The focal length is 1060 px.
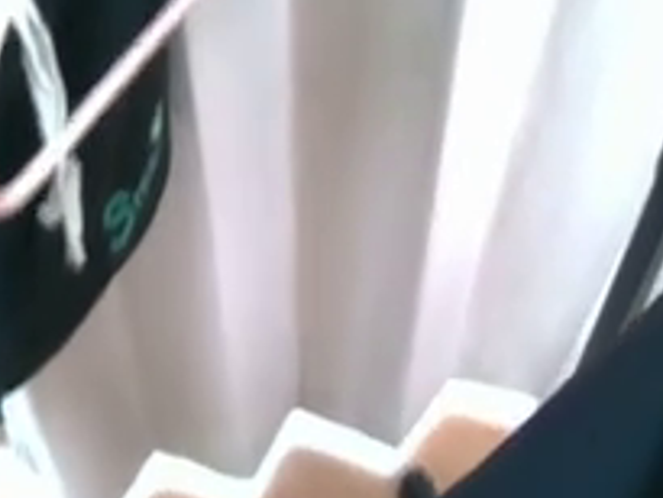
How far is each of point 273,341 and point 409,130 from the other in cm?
32.7

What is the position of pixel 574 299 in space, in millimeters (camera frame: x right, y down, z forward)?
(248, 55, 1135)

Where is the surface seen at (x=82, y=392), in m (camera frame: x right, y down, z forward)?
(-0.243, 0.140, 0.998)

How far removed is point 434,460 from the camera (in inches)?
50.78

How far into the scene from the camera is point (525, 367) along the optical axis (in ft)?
4.106

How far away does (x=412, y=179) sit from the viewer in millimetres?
906

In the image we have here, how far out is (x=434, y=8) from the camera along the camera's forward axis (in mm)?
771

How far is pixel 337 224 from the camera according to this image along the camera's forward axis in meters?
0.978

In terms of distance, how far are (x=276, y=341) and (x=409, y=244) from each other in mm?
210

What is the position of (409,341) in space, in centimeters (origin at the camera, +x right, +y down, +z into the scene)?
(7.5, 9.6, 108.8)

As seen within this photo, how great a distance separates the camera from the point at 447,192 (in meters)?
0.928

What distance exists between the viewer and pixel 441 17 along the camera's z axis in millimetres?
775

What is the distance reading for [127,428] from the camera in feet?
3.677

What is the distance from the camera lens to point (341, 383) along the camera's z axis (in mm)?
1179
